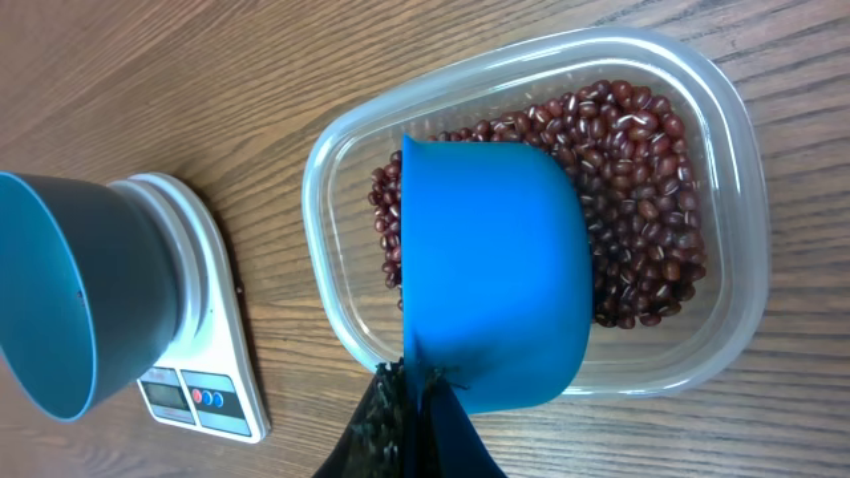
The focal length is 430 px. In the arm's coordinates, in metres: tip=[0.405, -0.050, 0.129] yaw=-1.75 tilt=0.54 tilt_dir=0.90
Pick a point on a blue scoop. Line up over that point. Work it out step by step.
Blue scoop: at (497, 292)
Where the gripper would land: (445, 370)
Offset right in the picture ≈ 0.010 m
Offset up in the picture ≈ 0.018 m
Picture right, in the arm's axes = (cos(yaw), sin(yaw)) = (cos(-1.75), sin(-1.75)) = (-0.178, -0.984)
Picture up, in the arm's axes = (-sin(yaw), cos(yaw)) = (0.984, -0.178)
Move = offset right · picture right + offset up · picture up = 0.010 · (-0.178, -0.984) + 0.018 · (0.984, -0.178) = (0.016, -0.013) m
Target = tip + move = (0.405, -0.050) + (0.016, -0.013) = (0.421, -0.063) m
Length of the move = √(0.016² + (-0.013)²) = 0.021 m
Lined up before the move (within 0.02 m)? 0.021 ≥ 0.02, so no
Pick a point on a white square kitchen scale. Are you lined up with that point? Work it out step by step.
White square kitchen scale: at (199, 384)
Where the gripper would land: (445, 370)
Offset right in the picture ≈ -0.270 m
Offset up in the picture ≈ -0.131 m
Picture right, in the arm's axes = (cos(yaw), sin(yaw)) = (cos(-1.75), sin(-1.75)) = (-0.178, -0.984)
Picture up, in the arm's axes = (-sin(yaw), cos(yaw)) = (0.984, -0.178)
Move = offset right · picture right + offset up · picture up = -0.270 · (-0.178, -0.984) + (-0.131) · (0.984, -0.178) = (-0.081, 0.289) m
Target = tip + move = (0.405, -0.050) + (-0.081, 0.289) = (0.324, 0.239) m
Length of the move = √((-0.081)² + 0.289²) = 0.300 m
Lined up (within 0.02 m)? 0.300 ≥ 0.02, so no
